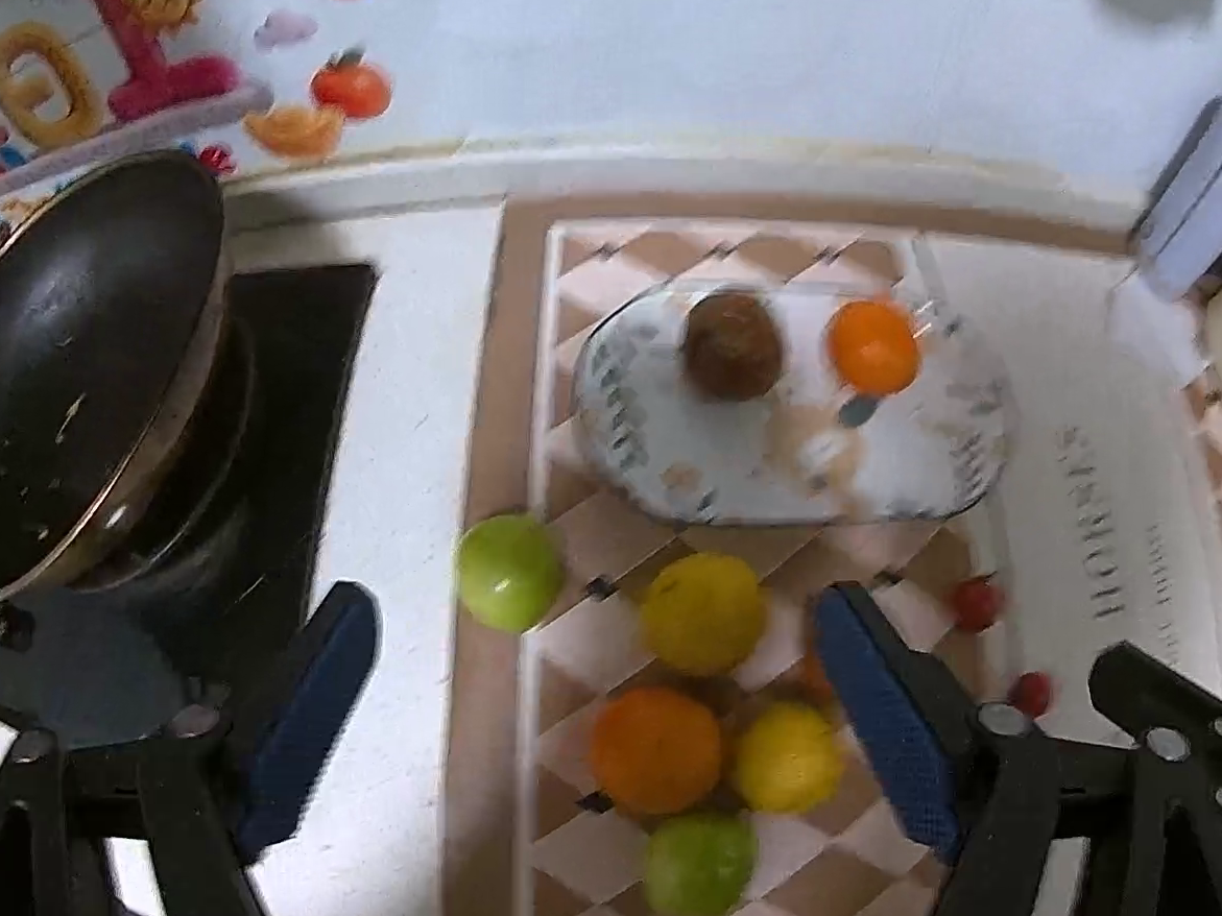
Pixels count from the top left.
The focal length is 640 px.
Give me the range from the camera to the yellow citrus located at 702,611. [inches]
Its depth is about 11.0 inches.

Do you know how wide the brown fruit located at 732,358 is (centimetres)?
Roughly 5.8 centimetres.

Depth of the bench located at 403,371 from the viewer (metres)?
It's roughly 0.414 metres from the lens.

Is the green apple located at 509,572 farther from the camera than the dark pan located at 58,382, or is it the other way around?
The dark pan, by depth.

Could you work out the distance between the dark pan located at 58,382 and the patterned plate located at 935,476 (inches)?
Just about 23.9 inches.

